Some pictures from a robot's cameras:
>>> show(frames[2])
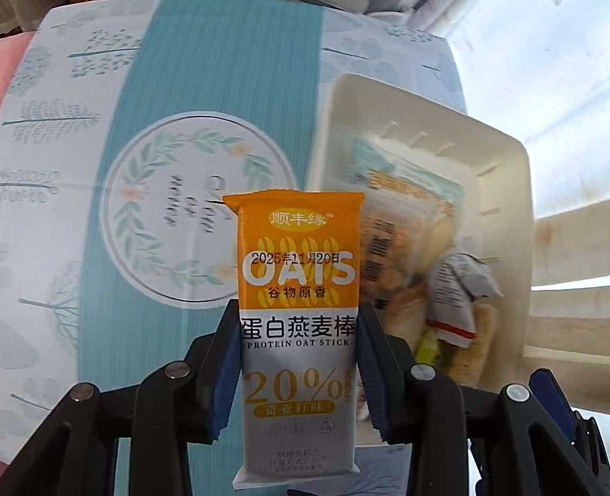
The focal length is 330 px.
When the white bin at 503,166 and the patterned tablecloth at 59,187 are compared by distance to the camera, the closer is the patterned tablecloth.
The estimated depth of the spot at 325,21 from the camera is 0.367 meters.
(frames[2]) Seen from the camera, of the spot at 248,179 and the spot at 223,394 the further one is the spot at 248,179.
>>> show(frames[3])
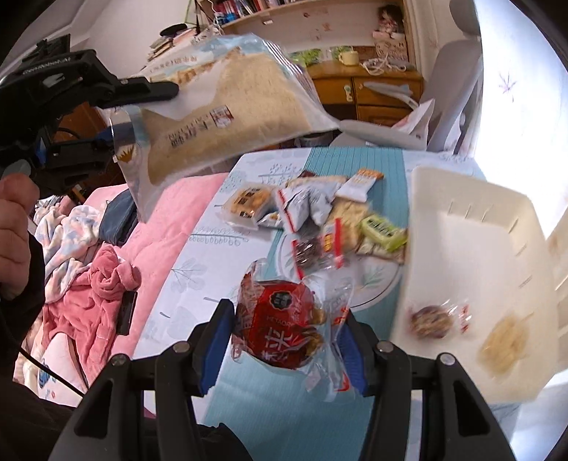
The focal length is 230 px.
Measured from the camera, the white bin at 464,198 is 0.285 meters away.
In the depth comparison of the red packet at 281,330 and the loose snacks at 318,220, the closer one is the red packet.
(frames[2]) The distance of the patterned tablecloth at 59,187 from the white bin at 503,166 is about 0.516 meters.
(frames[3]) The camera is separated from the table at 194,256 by 0.421 meters.
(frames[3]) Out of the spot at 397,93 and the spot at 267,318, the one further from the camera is the spot at 397,93.
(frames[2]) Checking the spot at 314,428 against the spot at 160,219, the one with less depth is the spot at 314,428.
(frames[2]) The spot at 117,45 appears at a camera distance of 0.305 meters.
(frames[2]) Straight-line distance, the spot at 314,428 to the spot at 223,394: 0.040 meters.
